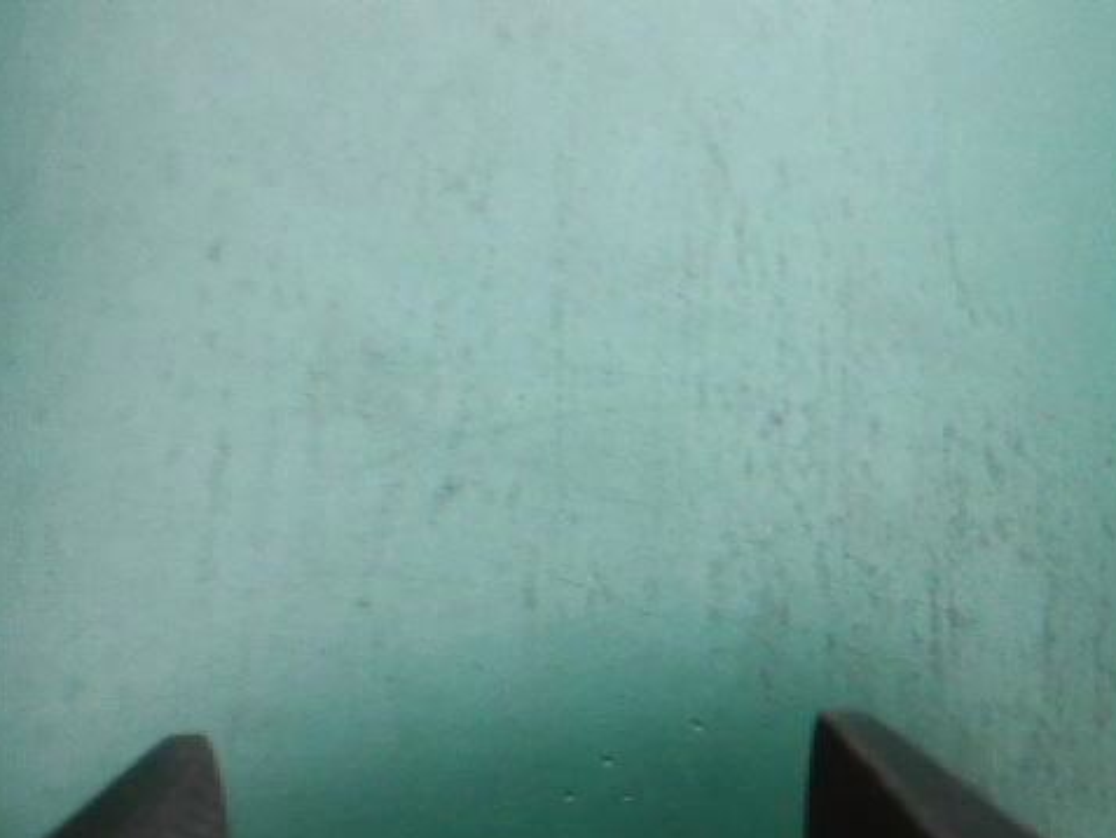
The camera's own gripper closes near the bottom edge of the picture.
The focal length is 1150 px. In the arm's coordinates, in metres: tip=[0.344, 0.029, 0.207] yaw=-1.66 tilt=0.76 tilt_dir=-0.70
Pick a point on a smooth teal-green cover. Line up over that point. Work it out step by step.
Smooth teal-green cover: pixel (478, 410)
Where the gripper would land: (184, 804)
Error right in the image ≈ 0.072 m
Error up in the image ≈ 0.096 m
Image right, in the arm's axes = (cos(yaw), sin(yaw)) = (cos(-1.66), sin(-1.66)) = (-0.089, -0.996)
Image up, in the arm's axes = (-sin(yaw), cos(yaw)) = (0.996, -0.089)
Move = error right × image right + error up × image up = 0.072 × (-0.089, -0.996) + 0.096 × (0.996, -0.089) = (0.089, -0.080) m
Target = tip + move = (0.344, 0.029) + (0.089, -0.080) = (0.433, -0.051) m
Distance to move = √(0.089² + (-0.080)²) = 0.120 m
Already lined up (within 0.02 m)? 0.120 ≥ 0.02, so no
